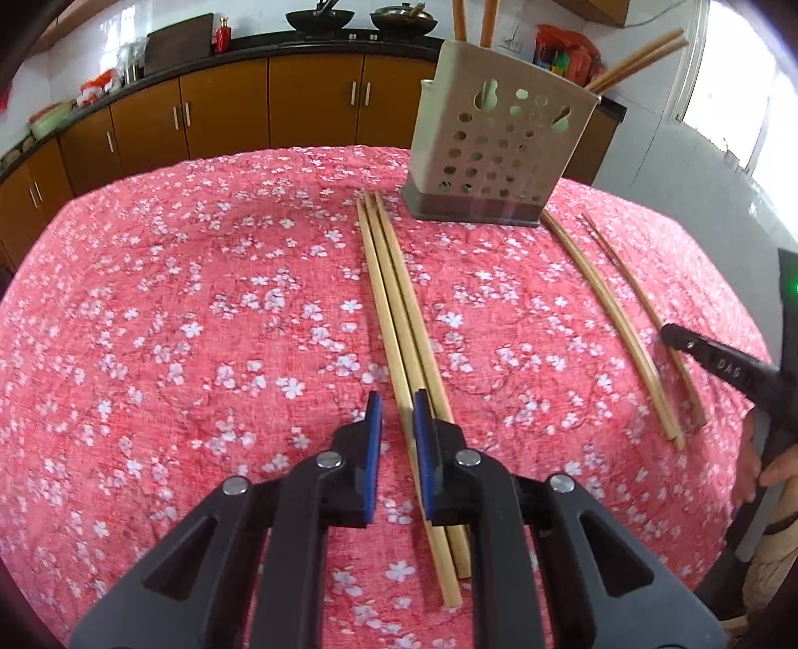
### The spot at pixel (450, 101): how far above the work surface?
~99 millimetres

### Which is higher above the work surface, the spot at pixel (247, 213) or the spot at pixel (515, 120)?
the spot at pixel (515, 120)

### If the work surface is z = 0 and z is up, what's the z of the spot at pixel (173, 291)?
~0 millimetres

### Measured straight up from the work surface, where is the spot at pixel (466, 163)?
~52 millimetres

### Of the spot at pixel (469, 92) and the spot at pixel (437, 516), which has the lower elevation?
the spot at pixel (437, 516)

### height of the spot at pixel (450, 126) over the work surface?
~80 millimetres

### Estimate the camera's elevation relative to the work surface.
~129 millimetres

